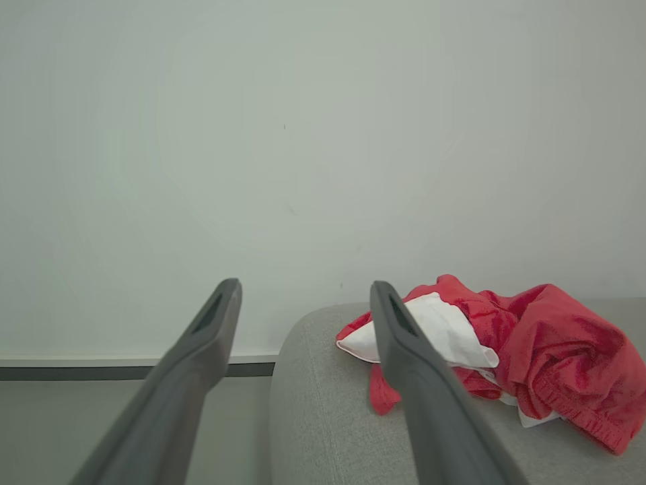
Compute the depth of the spot at pixel (235,135) in camera coordinates. Roughly is fine.
Answer: 634 millimetres
How far back from the lens is the spot at pixel (642,40)? Roughly is fine.
Answer: 704 millimetres
Judging from the image, how far is the spot at pixel (161,304) from the spot at pixel (459,242)? Roughly is fine.
Answer: 697 millimetres
The spot at pixel (459,242) or the spot at pixel (128,165), which one's closer?
Answer: the spot at pixel (128,165)
Estimate depth: the spot at pixel (161,304). Roughly is fine.
Answer: 710 millimetres
